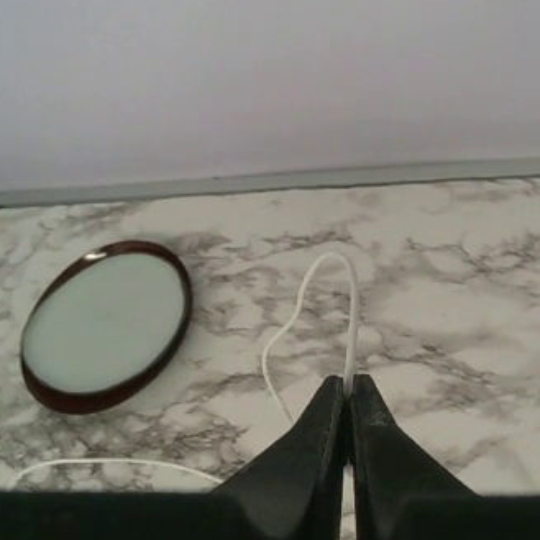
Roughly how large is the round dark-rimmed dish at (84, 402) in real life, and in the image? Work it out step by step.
Actual size ≈ 20.2 cm
Edges: (35, 398), (176, 256)
Apparent size = √((176 - 35)² + (398 - 256)²) = 200 px
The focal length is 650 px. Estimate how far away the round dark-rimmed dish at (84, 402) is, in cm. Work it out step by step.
Depth = focal length · actual size / apparent size = 650 · 20.2 / 200 = 65.7 cm
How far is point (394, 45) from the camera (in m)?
0.588
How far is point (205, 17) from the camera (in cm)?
59.2
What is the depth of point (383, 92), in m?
0.641
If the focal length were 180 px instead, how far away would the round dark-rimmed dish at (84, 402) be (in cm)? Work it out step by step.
Depth = focal length · actual size / apparent size = 180 · 20.2 / 200 = 18.2 cm
